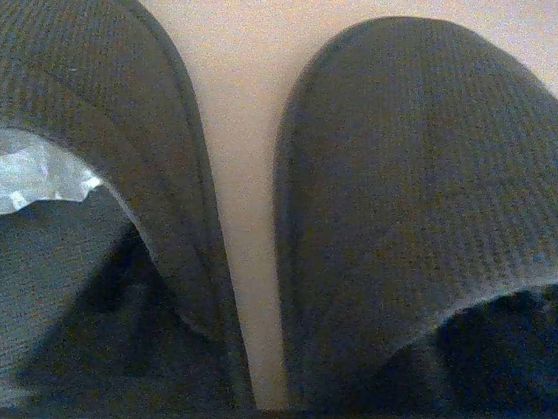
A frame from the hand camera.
Which is more close to camera, the spot at column 306, row 37 or the spot at column 5, row 197?
Answer: spot at column 5, row 197
Which is more close to camera, the spot at column 311, row 32 or the spot at column 42, row 174?
Answer: spot at column 42, row 174
Could you tell me how far apart the spot at column 311, row 32 and the spot at column 14, row 243 really are, in cm? A rough figure will do. Leave out the unit.
Answer: 14
In this picture, how far from the camera is the spot at column 14, row 243, in cm? A rough figure will do. Leave out the unit.
Answer: 12
Distance of the spot at column 14, row 174 from the lens, in cm? A rough figure will do. Leave out the unit.
Answer: 11
